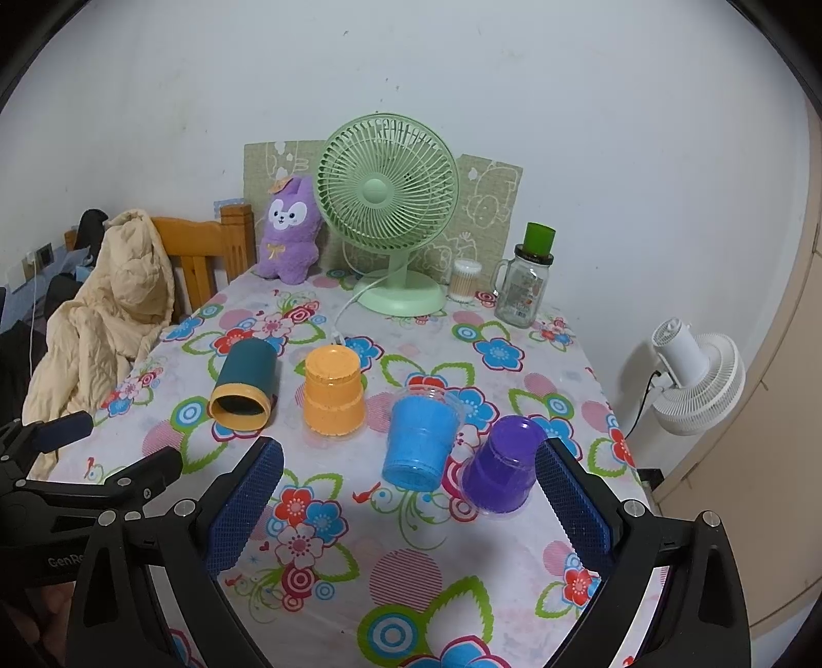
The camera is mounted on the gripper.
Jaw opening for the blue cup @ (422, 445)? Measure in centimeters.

Something like 5.9 cm.

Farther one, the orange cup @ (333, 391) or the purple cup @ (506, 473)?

That would be the orange cup.

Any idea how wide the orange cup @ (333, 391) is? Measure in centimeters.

Looks like 5.8 cm.

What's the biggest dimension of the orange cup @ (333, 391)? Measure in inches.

Roughly 3.6 in at its longest.

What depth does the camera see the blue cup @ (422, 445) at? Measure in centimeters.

Somewhere near 26.1 cm.

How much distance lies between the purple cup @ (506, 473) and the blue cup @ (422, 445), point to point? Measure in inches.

Close to 3.0 in.

